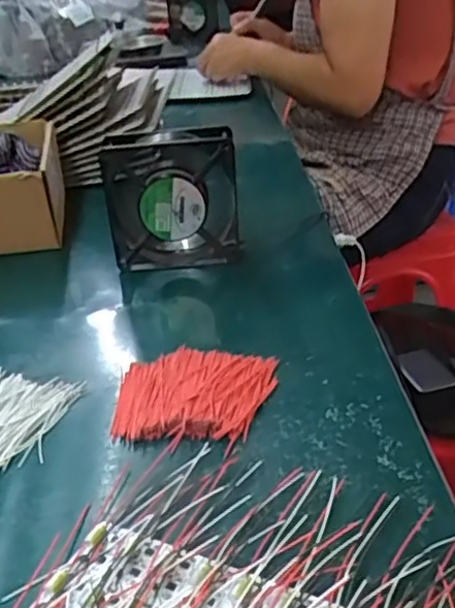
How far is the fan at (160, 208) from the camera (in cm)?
61.8
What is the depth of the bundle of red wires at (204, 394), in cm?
47.2
